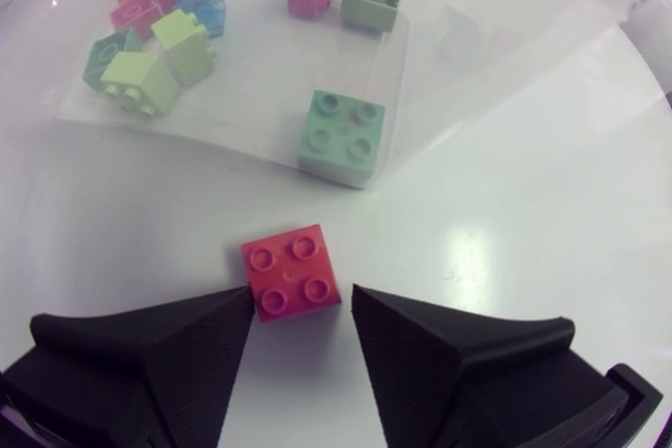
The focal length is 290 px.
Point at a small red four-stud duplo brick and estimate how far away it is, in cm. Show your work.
Location: (291, 268)
Edge pixels: (249, 285), (329, 263)
Span in pixels = √((329 − 249)² + (285 − 263)²) = 83 px
Physical span ≈ 3.3 cm
Distance from the camera = focal length × physical span / span in pixels = 290 × 3.3 / 83 = 11.5 cm
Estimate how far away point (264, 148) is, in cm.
13.6
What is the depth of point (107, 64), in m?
0.123
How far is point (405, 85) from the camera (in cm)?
14.3
